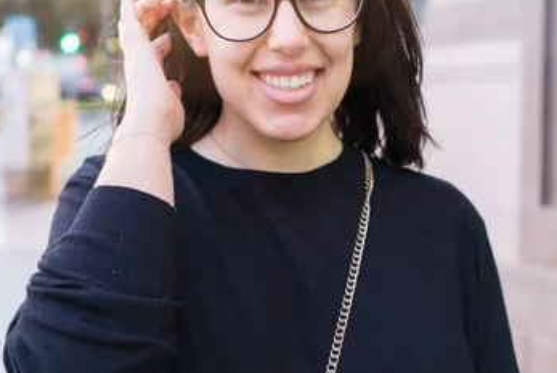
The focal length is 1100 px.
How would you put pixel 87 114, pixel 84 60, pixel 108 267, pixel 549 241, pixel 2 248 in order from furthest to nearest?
pixel 84 60, pixel 87 114, pixel 2 248, pixel 549 241, pixel 108 267

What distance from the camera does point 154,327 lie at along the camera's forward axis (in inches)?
53.1

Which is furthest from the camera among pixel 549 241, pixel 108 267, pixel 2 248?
pixel 2 248

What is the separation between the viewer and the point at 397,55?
5.82 ft

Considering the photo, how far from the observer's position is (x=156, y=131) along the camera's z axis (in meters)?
1.48

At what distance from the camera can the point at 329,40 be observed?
1507 millimetres

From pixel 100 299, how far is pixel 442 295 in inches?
20.1

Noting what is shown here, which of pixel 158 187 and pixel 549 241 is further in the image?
pixel 549 241

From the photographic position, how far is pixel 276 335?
1.47m

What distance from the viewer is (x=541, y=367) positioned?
485cm

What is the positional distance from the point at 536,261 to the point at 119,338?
12.5 ft

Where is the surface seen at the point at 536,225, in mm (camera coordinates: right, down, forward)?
(1135, 173, 4871)

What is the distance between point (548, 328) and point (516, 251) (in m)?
0.44

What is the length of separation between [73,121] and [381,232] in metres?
15.9

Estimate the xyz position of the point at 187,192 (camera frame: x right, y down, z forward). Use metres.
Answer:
(-0.13, 0.01, 1.54)

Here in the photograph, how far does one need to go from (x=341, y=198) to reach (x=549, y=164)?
3391 mm

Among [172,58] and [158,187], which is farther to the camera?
[172,58]

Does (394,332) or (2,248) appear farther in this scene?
(2,248)

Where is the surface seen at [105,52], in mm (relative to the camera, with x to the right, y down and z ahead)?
(-418, -323, 2624)

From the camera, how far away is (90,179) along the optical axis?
1522 millimetres

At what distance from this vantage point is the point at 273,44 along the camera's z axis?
57.7 inches

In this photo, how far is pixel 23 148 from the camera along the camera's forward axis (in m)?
15.3

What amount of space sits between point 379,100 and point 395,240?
33cm
